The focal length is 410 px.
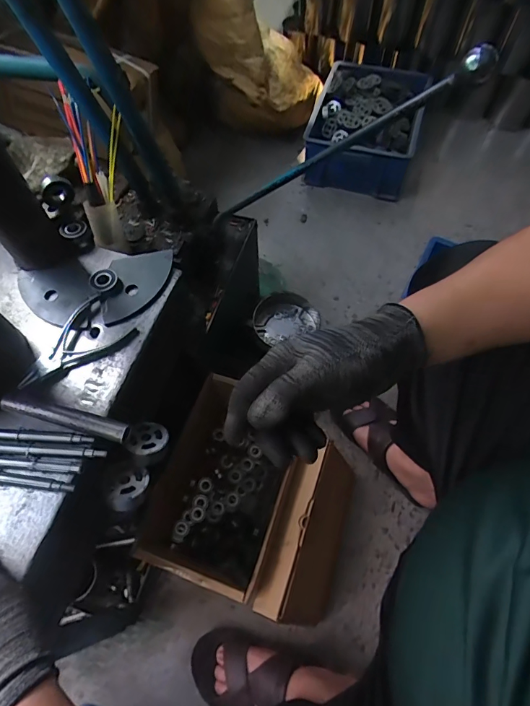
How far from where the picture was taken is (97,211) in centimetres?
58.4

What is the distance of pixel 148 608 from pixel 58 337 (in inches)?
21.77

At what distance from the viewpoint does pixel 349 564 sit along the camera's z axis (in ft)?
2.525

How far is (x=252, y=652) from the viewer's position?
2.190 ft

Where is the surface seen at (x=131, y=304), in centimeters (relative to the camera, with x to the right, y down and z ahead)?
(-16.5, -6.0, 50.5)

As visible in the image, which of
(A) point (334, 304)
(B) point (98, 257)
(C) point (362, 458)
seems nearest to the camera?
(B) point (98, 257)

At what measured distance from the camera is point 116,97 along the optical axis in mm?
497

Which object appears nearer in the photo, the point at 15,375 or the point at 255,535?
the point at 15,375

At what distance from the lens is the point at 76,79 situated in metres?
0.493

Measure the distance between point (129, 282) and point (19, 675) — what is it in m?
0.392

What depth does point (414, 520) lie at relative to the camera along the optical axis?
0.816 m

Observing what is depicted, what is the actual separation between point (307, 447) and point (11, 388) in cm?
33.0

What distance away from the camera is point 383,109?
1.180 meters

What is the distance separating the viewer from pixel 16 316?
1.633ft

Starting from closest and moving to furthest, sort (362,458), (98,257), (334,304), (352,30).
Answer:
(98,257) < (362,458) < (334,304) < (352,30)

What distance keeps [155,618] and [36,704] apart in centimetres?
53.8

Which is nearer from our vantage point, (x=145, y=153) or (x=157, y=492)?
(x=145, y=153)

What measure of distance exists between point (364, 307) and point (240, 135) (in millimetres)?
779

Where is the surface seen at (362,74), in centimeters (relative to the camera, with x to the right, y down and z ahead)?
(31.1, -89.0, 130.0)

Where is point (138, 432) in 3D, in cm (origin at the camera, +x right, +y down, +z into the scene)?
(-15.3, 9.7, 49.5)

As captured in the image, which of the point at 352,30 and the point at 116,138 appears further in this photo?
the point at 352,30

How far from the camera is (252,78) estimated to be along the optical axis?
111.6 centimetres

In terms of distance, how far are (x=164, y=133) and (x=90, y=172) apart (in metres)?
0.576
